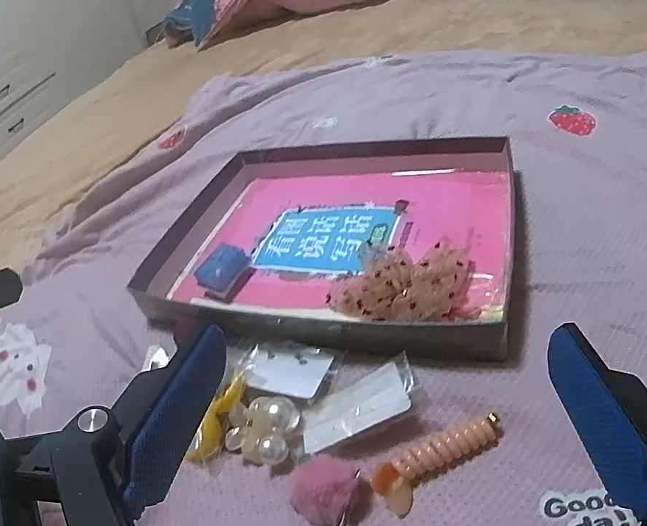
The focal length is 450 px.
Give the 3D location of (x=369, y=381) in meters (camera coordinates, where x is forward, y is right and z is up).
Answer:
(0.267, 0.027, -0.073)

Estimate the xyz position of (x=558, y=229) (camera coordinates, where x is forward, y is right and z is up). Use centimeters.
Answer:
(32.4, 18.8, 2.4)

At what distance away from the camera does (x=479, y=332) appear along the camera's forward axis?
0.809 feet

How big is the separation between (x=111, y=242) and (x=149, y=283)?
0.537 feet

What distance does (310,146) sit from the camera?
0.469 meters

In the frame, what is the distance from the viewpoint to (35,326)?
423mm

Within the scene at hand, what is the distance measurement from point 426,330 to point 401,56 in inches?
22.34

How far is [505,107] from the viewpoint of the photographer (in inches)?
19.20

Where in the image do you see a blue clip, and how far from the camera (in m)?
[224, 268], 0.368 m

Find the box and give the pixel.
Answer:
(505, 241)

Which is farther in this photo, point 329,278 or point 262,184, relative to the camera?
point 262,184

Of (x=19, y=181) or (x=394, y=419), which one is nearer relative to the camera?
(x=394, y=419)

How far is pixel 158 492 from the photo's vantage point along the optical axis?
76mm

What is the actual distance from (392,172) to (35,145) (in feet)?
3.707

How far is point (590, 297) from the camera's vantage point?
0.877 feet

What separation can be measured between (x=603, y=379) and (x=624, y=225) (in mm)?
290

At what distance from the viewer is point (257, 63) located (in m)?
0.941

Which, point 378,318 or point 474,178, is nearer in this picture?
point 378,318

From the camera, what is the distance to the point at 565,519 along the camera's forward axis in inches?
6.92

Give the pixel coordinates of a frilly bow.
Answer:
[409,289]
